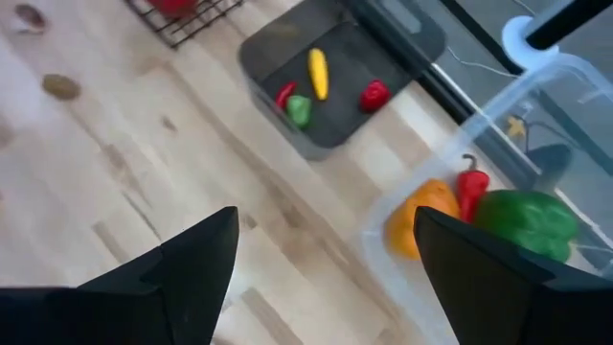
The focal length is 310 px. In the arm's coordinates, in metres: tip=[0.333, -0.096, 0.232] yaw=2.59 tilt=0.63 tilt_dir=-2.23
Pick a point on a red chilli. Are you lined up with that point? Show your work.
Red chilli: pixel (470, 192)
Going straight down, the gripper lands at: (298, 244)
Error right in the image ~ 0.188 m
Error up in the image ~ 0.056 m
Image right, in the arm's axes = (cos(yaw), sin(yaw)) = (cos(2.59), sin(2.59)) = (-0.852, 0.524)
Image up, in the arm's axes = (-sin(yaw), cos(yaw)) = (-0.524, -0.852)
Move = error right * image right + error up * image up = 0.188 * (-0.852, 0.524) + 0.056 * (-0.524, -0.852) = (-0.190, 0.051) m
Goal = tip + move = (0.333, -0.096) + (-0.190, 0.051) = (0.143, -0.045) m
Distance to move = sqrt((-0.190)**2 + 0.051**2) = 0.197 m
Lined up (within 0.02 m)? 0.197 >= 0.02, so no
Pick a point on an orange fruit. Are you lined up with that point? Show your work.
Orange fruit: pixel (403, 223)
Going straight down, the gripper lands at: (298, 244)
Error right in the image ~ 0.101 m
Error up in the image ~ 0.019 m
Image right, in the arm's axes = (cos(yaw), sin(yaw)) = (cos(2.59), sin(2.59)) = (-0.852, 0.524)
Image up, in the arm's axes = (-sin(yaw), cos(yaw)) = (-0.524, -0.852)
Move = error right * image right + error up * image up = 0.101 * (-0.852, 0.524) + 0.019 * (-0.524, -0.852) = (-0.096, 0.037) m
Goal = tip + move = (0.333, -0.096) + (-0.096, 0.037) = (0.237, -0.059) m
Distance to move = sqrt((-0.096)**2 + 0.037**2) = 0.103 m
Lined up (within 0.02 m)? 0.103 >= 0.02, so no
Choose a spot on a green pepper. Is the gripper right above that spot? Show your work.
Green pepper: pixel (530, 220)
Going straight down, the gripper lands at: (298, 244)
Error right in the image ~ 0.195 m
Error up in the image ~ 0.017 m
Image right, in the arm's axes = (cos(yaw), sin(yaw)) = (cos(2.59), sin(2.59)) = (-0.852, 0.524)
Image up, in the arm's axes = (-sin(yaw), cos(yaw)) = (-0.524, -0.852)
Move = error right * image right + error up * image up = 0.195 * (-0.852, 0.524) + 0.017 * (-0.524, -0.852) = (-0.175, 0.088) m
Goal = tip + move = (0.333, -0.096) + (-0.175, 0.088) = (0.158, -0.008) m
Distance to move = sqrt((-0.175)**2 + 0.088**2) = 0.196 m
Lined up (within 0.02 m)? 0.196 >= 0.02, so no
